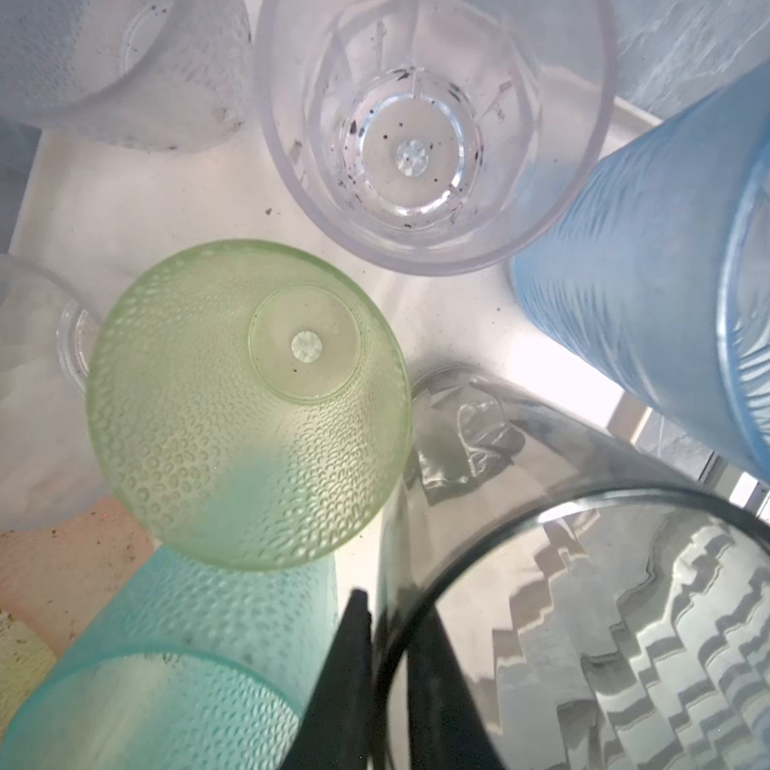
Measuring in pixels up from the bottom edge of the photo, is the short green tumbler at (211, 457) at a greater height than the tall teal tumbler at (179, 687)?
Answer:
yes
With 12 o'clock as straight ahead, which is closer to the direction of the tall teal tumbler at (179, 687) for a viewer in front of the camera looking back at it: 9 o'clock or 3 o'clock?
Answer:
3 o'clock
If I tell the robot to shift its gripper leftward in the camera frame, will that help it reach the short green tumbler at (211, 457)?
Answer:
yes
